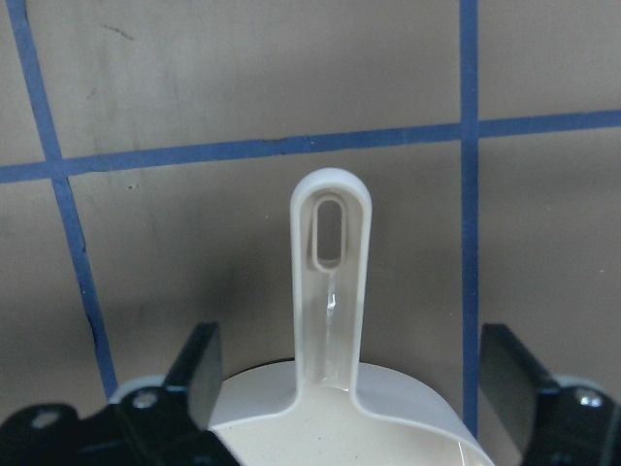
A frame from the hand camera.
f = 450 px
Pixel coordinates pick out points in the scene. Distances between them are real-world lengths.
the spot at [214, 265] ↔ the spot at [426, 190] distance: 5.2 inches
the spot at [203, 167] ↔ the spot at [244, 275] distance: 2.7 inches
the spot at [273, 282] ↔ the spot at [519, 424] distance: 6.8 inches
lens-to-spot at [519, 424] distance: 4.6 inches
distance from camera to the spot at [244, 275]: 10.6 inches
